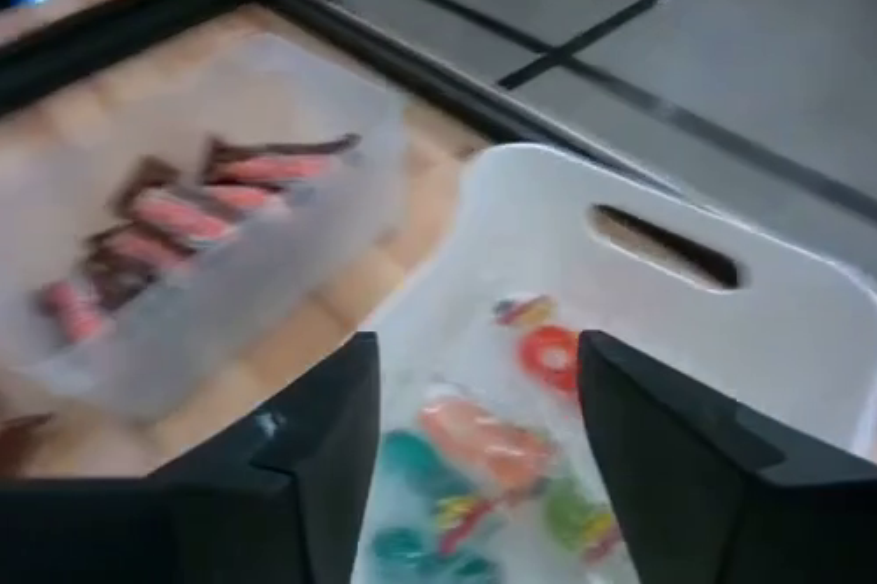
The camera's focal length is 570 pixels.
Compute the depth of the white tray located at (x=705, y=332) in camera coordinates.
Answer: 20.7 centimetres.
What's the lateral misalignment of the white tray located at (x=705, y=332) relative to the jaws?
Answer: Right: 8.6 centimetres.
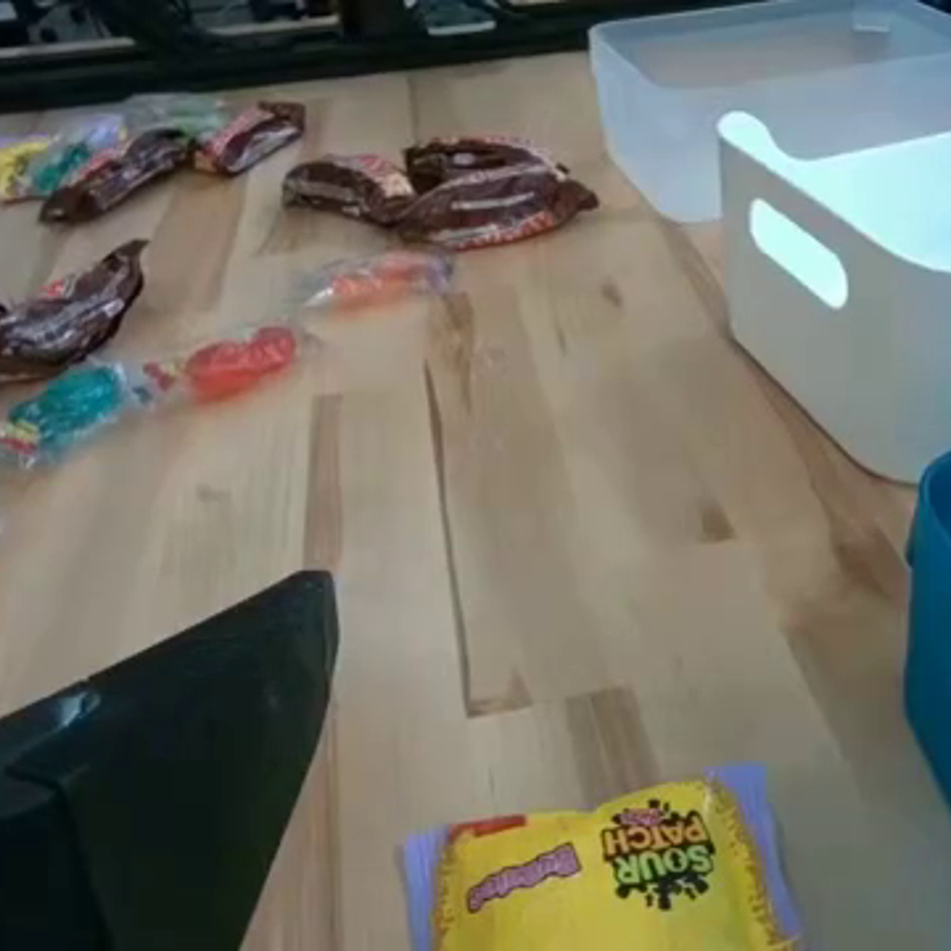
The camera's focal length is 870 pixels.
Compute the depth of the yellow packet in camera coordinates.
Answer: 17.7 centimetres.
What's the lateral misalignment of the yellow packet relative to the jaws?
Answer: Left: 0.9 centimetres.
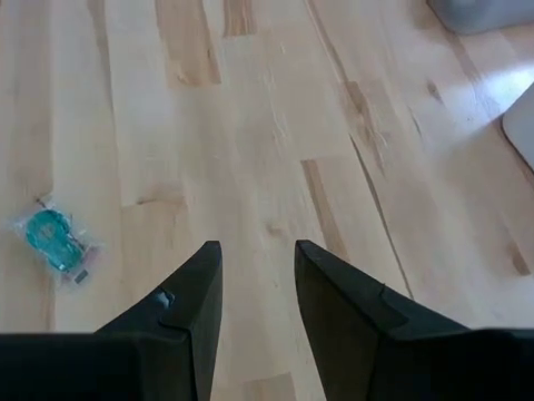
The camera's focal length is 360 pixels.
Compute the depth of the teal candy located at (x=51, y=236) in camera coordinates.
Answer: 22.6 centimetres.
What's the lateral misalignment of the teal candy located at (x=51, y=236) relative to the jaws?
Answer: Left: 12.5 centimetres.
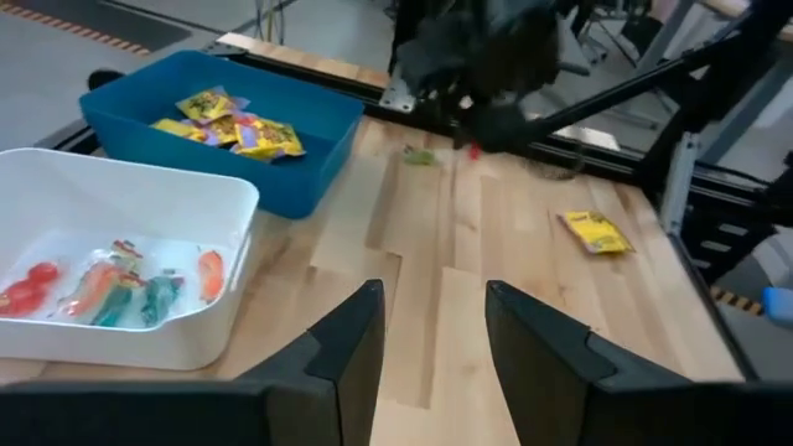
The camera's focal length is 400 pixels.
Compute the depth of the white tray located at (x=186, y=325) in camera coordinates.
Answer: 24.7 centimetres.
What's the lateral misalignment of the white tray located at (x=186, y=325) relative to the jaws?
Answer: Left: 14.3 centimetres.
